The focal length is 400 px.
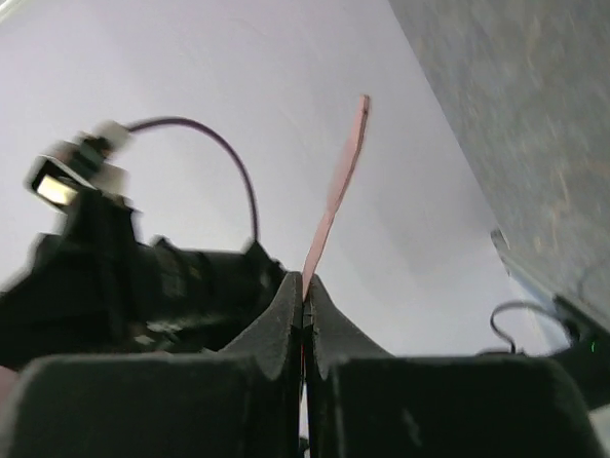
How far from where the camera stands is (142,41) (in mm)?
650

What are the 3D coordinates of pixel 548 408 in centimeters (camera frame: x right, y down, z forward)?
(1.9, 1.4, 3.1)

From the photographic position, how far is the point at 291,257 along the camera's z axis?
72.1 cm

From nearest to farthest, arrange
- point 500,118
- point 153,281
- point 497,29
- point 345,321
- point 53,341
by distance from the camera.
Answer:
1. point 345,321
2. point 53,341
3. point 153,281
4. point 497,29
5. point 500,118

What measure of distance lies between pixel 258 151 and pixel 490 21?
1.449 ft

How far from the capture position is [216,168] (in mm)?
692

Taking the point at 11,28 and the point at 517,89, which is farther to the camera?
the point at 11,28

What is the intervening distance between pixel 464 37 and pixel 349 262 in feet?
1.411

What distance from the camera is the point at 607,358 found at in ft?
1.218

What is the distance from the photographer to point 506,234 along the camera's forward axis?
0.577 meters

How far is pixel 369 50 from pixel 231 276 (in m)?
0.474

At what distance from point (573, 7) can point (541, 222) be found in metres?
0.253

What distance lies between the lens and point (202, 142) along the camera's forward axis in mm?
683

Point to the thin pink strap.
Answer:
(338,188)

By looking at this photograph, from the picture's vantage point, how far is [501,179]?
18.24 inches

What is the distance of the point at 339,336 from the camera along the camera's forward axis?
0.289 ft

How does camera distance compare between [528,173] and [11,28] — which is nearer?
[528,173]

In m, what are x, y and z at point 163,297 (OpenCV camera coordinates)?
(-0.089, 0.043, 0.252)
